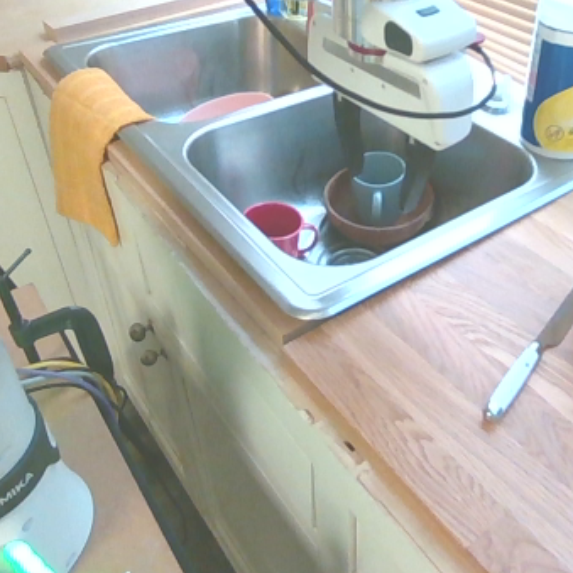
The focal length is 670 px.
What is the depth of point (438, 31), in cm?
52.0
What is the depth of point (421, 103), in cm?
56.1
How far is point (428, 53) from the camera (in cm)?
51.7
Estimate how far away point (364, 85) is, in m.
0.621
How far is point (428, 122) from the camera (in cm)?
56.2
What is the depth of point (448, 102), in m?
0.540
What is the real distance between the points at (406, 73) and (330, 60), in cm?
11.4
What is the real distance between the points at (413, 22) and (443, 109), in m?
0.072
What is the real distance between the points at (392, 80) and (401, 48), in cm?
5.4
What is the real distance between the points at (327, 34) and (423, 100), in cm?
14.4
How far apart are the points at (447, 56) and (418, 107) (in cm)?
5.0
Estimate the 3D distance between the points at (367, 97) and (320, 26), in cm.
8.7
